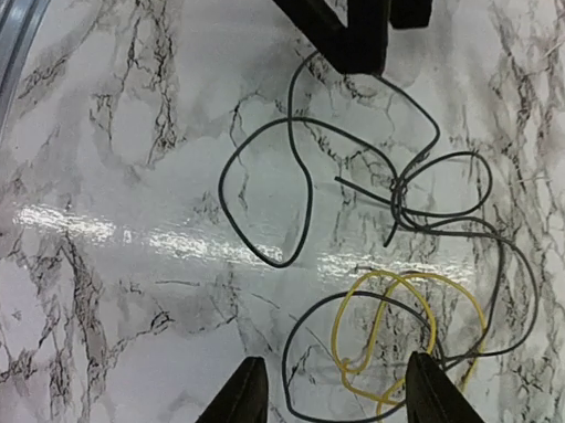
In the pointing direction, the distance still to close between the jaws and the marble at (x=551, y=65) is sixteen centimetres.
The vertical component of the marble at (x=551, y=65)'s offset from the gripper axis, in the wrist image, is six centimetres up.
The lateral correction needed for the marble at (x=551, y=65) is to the right.
